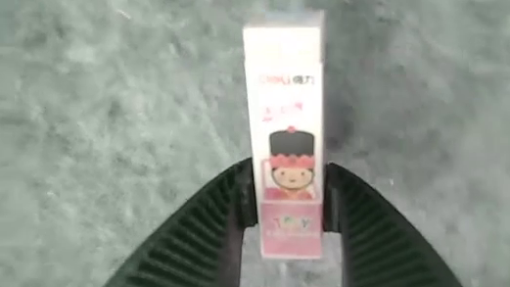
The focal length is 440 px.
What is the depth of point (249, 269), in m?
0.18
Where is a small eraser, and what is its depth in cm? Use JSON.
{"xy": [285, 44], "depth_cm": 9.9}
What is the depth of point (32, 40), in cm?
13.8
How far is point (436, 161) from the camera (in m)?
0.15
